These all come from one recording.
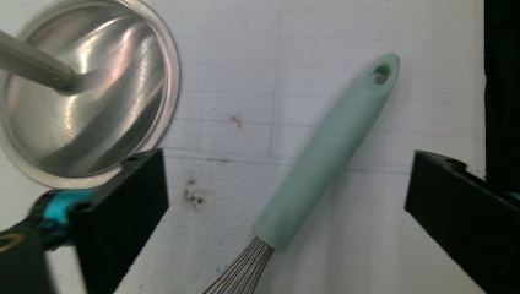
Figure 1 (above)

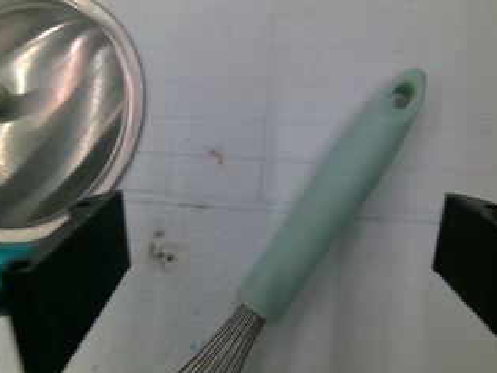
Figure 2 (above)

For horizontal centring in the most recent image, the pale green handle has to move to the left.
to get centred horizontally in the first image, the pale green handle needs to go left.
